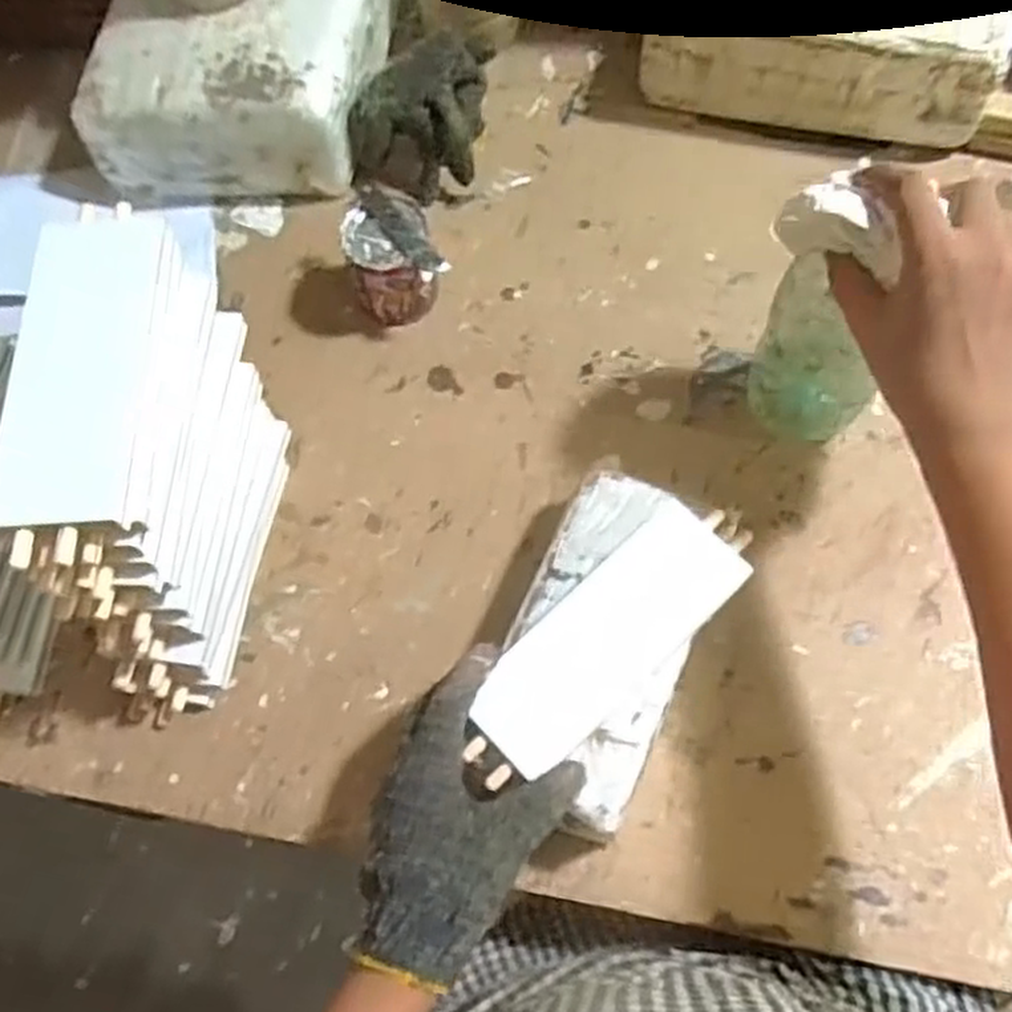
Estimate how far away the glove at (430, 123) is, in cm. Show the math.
Endpoints: (421, 38), (421, 204)
Physical size: about 12.8 cm
Size in the image = 204 - 38 = 166 px
Focal length: about 910 px
Distance = focal length * physical size / size in the image = 910 * 12.8 / 166 = 70.2 cm
